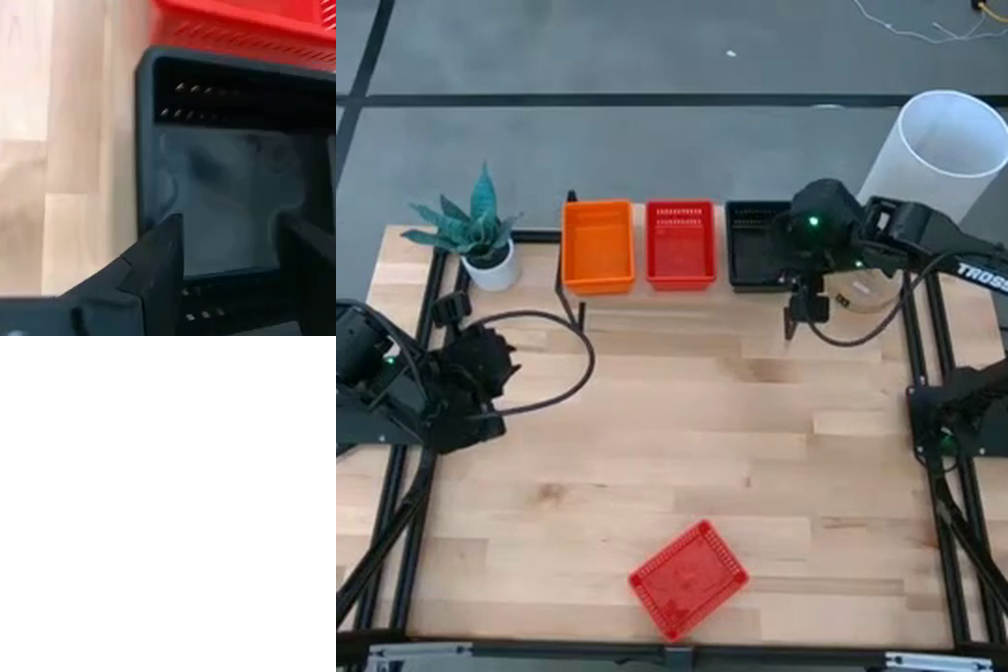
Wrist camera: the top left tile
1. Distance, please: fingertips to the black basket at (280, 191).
It's 9.1 in.
